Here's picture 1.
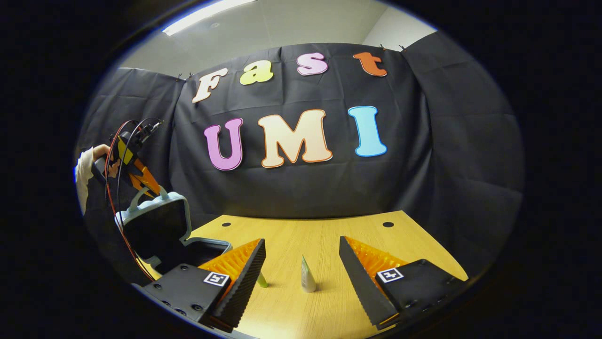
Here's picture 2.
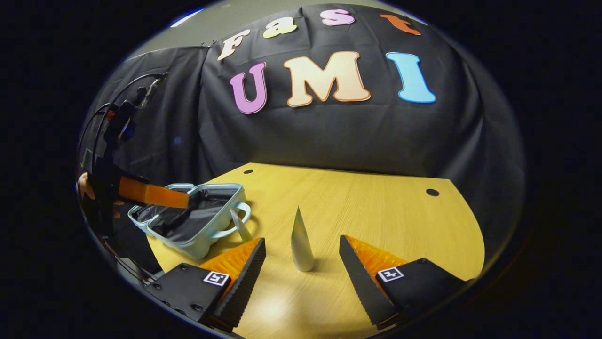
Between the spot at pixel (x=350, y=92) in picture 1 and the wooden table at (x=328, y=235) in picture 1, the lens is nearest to the wooden table at (x=328, y=235) in picture 1.
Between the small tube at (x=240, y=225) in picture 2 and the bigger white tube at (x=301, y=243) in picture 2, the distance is 124 millimetres.
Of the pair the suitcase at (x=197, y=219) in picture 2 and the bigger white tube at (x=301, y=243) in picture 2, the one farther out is the suitcase.
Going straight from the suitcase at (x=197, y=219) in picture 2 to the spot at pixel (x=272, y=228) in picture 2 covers 264 millimetres.
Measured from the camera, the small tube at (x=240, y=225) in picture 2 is 244 millimetres away.
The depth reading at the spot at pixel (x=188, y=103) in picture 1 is 805 millimetres.
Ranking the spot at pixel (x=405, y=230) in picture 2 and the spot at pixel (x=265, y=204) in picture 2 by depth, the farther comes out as the spot at pixel (x=265, y=204) in picture 2.
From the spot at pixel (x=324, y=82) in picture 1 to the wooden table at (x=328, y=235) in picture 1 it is 902 millimetres.
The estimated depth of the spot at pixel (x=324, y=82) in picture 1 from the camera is 711 millimetres.
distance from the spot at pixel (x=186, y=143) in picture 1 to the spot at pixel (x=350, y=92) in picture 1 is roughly 1149 millimetres
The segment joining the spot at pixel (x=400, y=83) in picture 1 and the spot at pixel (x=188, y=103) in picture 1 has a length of 1560 millimetres.
